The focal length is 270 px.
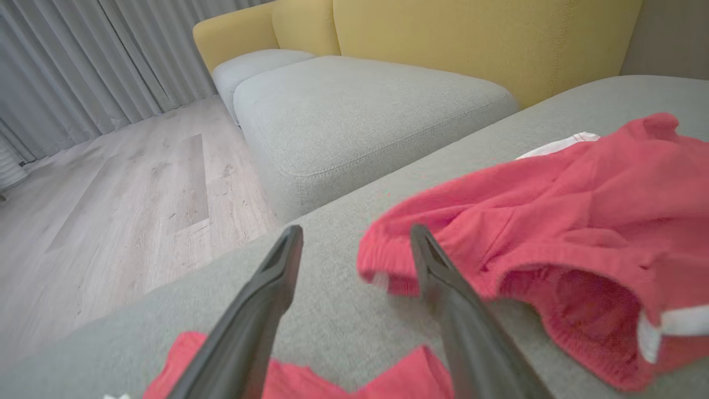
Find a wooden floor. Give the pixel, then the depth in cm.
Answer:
(111, 200), 136.1 cm

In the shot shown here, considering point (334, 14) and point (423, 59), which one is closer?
point (423, 59)

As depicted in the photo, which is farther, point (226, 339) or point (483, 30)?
point (483, 30)

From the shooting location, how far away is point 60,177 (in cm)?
186.0

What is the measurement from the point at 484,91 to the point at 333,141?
0.361 m

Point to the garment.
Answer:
(554, 233)

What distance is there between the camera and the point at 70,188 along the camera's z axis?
64.46 inches

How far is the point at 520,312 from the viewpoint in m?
0.166

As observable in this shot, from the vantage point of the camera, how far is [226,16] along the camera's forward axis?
2126 millimetres

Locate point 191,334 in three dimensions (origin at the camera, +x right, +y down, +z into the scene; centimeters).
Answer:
(-11.9, 9.0, 19.3)

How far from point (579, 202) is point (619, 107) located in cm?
33.9

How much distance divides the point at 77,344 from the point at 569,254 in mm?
379

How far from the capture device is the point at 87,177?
5.687 feet

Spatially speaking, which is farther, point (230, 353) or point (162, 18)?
point (162, 18)

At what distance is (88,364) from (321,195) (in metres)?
0.341

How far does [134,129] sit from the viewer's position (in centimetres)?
249.1

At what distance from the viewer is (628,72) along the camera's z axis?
661mm

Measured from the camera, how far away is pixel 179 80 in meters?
2.762

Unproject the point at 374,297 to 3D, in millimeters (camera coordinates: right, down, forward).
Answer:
(14, 63, 199)
